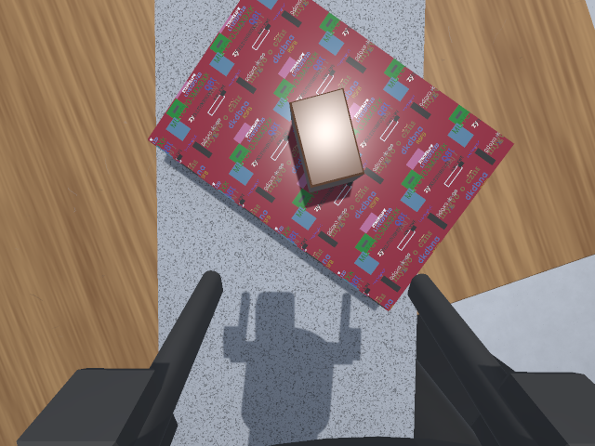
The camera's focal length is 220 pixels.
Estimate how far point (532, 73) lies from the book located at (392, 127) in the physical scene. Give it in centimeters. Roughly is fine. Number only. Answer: 15
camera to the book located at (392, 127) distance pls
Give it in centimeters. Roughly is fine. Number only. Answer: 18
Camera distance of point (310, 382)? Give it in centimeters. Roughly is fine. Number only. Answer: 21
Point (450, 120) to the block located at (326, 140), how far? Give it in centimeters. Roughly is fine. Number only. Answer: 11
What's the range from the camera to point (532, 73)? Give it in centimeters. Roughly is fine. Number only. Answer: 20
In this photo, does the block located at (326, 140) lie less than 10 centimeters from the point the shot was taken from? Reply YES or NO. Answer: NO
